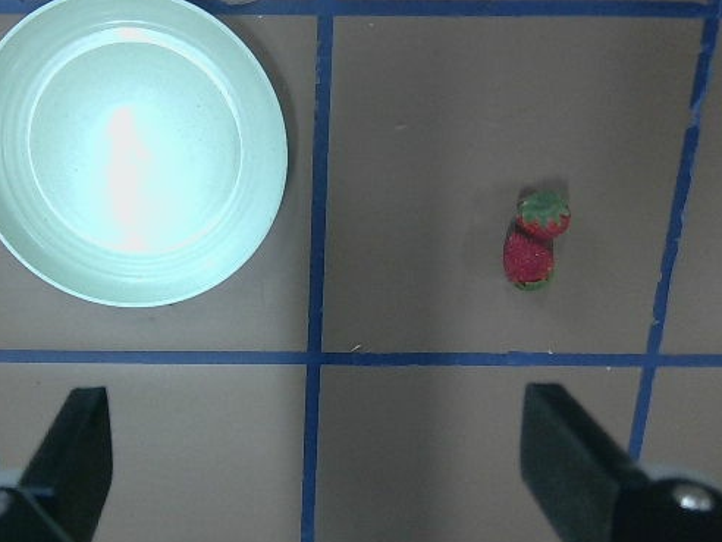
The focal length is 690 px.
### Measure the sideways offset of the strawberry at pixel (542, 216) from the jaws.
15.6 centimeters right

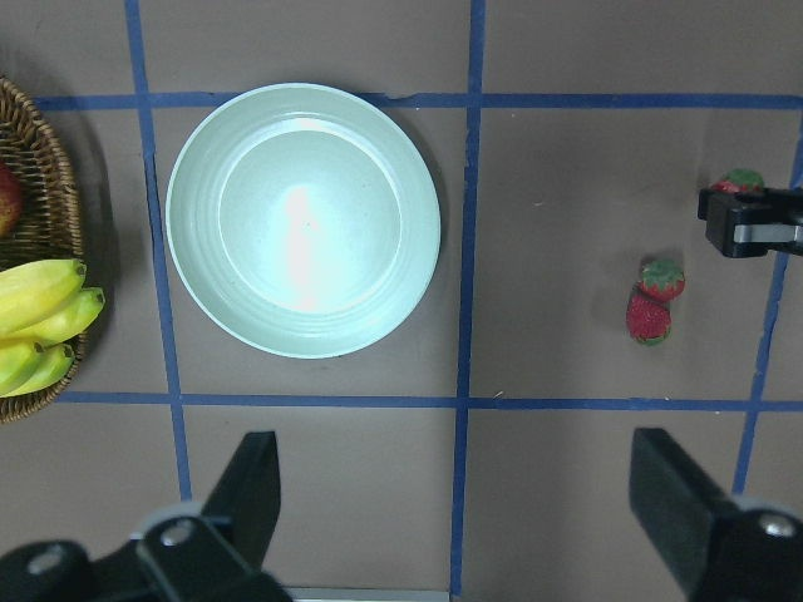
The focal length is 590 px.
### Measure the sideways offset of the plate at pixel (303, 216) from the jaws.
9.9 centimeters left

